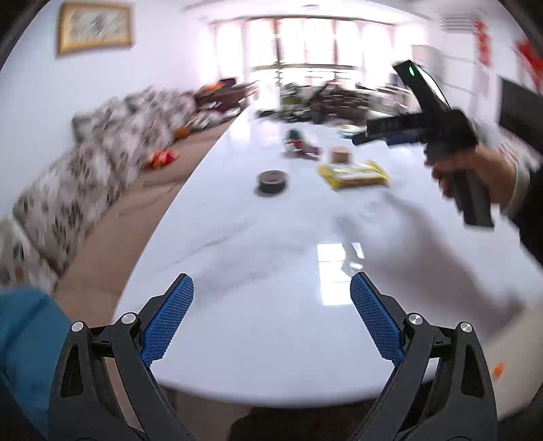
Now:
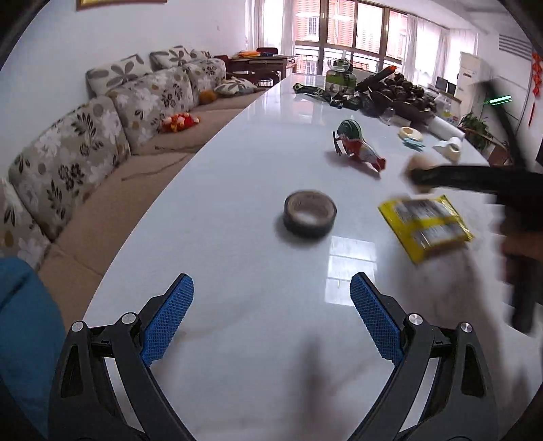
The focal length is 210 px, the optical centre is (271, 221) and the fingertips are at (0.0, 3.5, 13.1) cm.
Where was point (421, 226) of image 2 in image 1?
[341, 173]
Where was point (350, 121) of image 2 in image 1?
[294, 129]
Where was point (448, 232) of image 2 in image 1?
[363, 174]
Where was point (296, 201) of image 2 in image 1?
[264, 176]
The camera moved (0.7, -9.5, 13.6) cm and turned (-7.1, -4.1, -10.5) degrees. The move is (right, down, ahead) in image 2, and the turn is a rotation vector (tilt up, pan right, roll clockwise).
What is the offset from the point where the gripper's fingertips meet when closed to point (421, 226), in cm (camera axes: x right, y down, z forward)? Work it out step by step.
In image 1: (341, 173)
Lens distortion: too large to triangulate
Depth ≈ 17.3 cm
Right of the camera ≈ 15.1 cm
Down from the camera ≈ 0.5 cm
From the fingertips = (right, down, depth) - fingertips = (15.1, 0.5, 17.3) - (0.0, 3.5, 13.1) = (15.1, -3.0, 4.2) cm
Between the fingers? no
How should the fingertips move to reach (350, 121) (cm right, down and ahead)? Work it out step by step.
In image 1: (294, 129)
Lens distortion: too large to triangulate
Depth ≈ 25.1 cm
Right of the camera ≈ 10.8 cm
Down from the camera ≈ -13.8 cm
From the fingertips = (right, down, depth) - fingertips = (10.8, -13.8, 25.1) - (0.0, 3.5, 13.1) = (10.8, -17.3, 12.0) cm
Between the fingers? no
